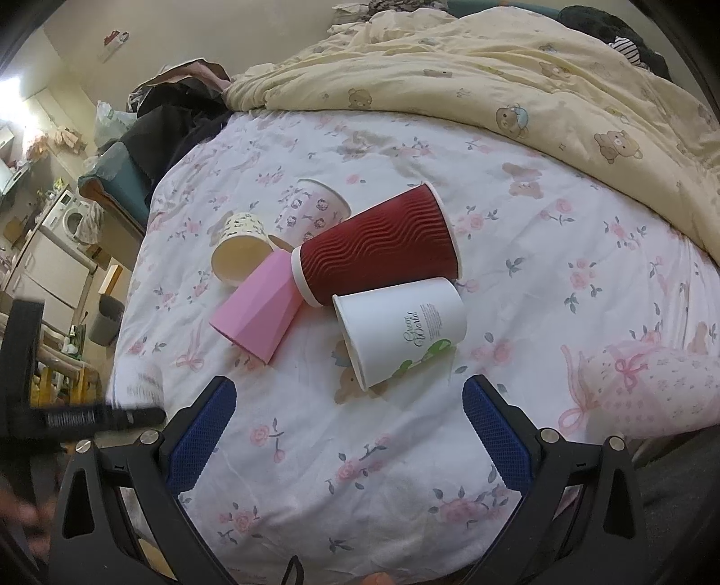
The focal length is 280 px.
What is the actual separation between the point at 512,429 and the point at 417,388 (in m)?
0.12

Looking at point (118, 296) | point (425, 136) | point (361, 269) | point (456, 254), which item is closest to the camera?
point (456, 254)

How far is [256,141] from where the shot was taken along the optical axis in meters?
0.52

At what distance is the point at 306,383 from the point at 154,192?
0.64 meters

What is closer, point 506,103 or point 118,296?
point 506,103

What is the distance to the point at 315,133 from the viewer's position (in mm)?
462

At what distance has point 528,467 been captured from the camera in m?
0.06

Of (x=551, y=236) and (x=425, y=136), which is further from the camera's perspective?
(x=425, y=136)

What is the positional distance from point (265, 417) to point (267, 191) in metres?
0.34

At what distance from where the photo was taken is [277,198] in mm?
387

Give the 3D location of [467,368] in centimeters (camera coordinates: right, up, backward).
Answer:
(8.5, -4.9, -18.2)

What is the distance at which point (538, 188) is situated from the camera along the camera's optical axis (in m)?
0.24

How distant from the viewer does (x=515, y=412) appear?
0.08 m

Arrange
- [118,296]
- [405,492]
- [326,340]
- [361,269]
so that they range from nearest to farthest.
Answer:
[405,492], [361,269], [326,340], [118,296]

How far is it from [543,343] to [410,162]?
273 millimetres

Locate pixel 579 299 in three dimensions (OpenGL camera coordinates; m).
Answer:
(0.194, 0.000, -0.173)

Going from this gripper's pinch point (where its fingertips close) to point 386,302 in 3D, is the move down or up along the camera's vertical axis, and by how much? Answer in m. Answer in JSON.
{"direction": "up", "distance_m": 0.035}

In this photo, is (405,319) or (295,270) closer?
(405,319)

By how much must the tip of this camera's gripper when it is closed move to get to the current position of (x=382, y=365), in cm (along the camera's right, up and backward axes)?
(1.9, -0.4, -3.7)

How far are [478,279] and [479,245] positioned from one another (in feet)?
0.12

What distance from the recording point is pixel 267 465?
0.19 m

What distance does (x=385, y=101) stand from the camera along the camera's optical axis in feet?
1.28

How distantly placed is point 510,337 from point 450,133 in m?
0.31

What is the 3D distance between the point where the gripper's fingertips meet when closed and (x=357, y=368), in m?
0.05

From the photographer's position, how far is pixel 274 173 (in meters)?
0.43

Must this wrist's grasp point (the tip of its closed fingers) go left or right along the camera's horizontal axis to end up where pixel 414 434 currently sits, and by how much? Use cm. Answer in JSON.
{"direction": "right", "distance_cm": 4.4}

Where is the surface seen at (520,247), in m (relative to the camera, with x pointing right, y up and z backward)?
(0.159, 0.048, -0.219)
